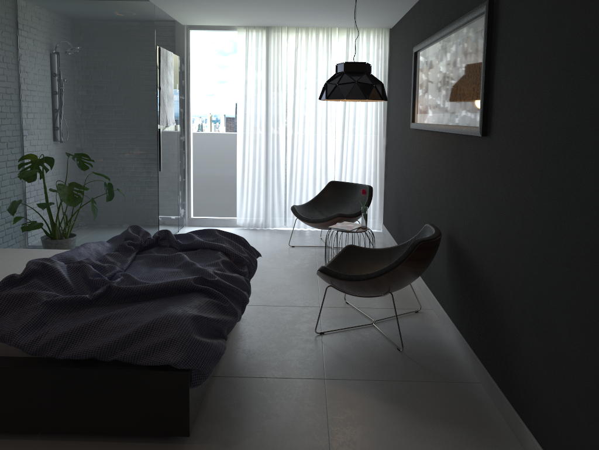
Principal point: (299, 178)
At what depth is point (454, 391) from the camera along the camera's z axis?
2728 mm

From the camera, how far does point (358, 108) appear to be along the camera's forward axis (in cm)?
637

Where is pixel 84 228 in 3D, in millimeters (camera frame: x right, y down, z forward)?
(-2253, 517, 5414)

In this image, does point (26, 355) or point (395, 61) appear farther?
point (395, 61)

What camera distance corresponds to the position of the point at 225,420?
2.43 metres

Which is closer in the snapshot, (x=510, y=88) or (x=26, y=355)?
(x=26, y=355)

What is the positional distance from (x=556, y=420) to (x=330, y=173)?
15.1 ft

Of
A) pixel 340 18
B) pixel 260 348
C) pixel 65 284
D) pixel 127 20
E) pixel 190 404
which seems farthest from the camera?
pixel 340 18

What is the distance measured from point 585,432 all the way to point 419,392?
1.02m

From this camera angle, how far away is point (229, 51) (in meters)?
6.41

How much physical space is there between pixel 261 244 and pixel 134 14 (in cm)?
273

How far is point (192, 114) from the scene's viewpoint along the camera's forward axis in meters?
6.51

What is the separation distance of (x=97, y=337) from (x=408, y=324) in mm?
2133

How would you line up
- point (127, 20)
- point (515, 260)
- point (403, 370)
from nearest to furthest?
1. point (515, 260)
2. point (403, 370)
3. point (127, 20)

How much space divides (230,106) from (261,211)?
54.1 inches

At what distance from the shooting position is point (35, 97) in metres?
5.26

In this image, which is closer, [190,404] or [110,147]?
[190,404]

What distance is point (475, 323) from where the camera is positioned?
2.95 metres

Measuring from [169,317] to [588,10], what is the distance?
2.08m

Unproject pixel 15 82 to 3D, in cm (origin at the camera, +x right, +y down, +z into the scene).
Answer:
(-285, -97, 518)

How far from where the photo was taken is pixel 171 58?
5724 millimetres

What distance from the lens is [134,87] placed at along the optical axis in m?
5.23

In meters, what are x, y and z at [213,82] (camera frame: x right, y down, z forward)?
(-1.08, -1.20, 6.46)
